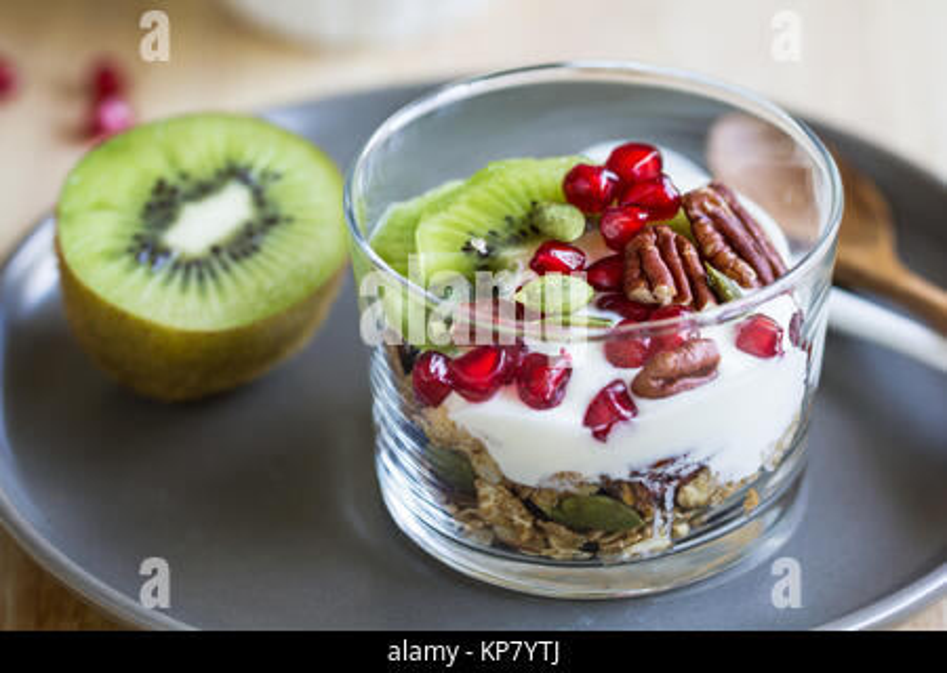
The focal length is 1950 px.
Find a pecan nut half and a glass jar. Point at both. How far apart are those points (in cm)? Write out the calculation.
Pecan nut half: pixel (731, 236), depth ≈ 32.9 cm
Glass jar: pixel (674, 442), depth ≈ 31.1 cm
Difference across the image ≈ 3.6 cm
Depth difference = 32.9 - 31.1 = 1.8 cm
Distance = sqrt(difference across the image^2 + depth difference^2) = sqrt(3.6^2 + 1.8^2) = 4.0 cm
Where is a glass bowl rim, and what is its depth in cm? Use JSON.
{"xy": [617, 72], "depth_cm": 37.1}
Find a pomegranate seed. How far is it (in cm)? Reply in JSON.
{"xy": [609, 409], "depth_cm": 30.6}
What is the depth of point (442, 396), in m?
0.316
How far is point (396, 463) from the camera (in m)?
0.342
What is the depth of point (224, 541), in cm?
34.7
